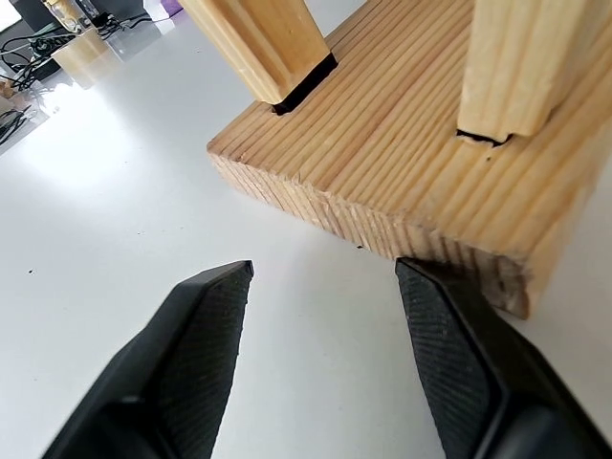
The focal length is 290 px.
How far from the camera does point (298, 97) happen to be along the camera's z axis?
14.8 cm

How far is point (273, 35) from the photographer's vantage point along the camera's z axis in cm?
13.1

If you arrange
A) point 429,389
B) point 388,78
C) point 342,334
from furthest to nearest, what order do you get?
point 388,78 → point 342,334 → point 429,389

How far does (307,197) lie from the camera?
0.11 m

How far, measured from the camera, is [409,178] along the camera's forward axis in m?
0.10

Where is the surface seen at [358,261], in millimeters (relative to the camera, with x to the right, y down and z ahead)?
(16, 5, 107)

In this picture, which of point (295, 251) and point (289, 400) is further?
point (295, 251)

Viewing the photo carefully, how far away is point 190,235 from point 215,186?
35mm

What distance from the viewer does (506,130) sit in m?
0.08

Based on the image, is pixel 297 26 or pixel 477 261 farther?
pixel 297 26

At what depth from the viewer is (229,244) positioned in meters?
0.14

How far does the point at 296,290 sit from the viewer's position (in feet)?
0.36

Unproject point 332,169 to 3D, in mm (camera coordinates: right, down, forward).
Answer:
(7, -30, 112)

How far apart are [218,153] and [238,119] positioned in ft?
0.09

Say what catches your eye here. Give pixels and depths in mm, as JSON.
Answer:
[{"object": "seat board", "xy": [411, 163], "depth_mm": 101}]

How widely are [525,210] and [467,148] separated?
0.03m

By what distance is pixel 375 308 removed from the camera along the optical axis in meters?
0.10

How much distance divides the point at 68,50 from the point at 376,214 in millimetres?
867
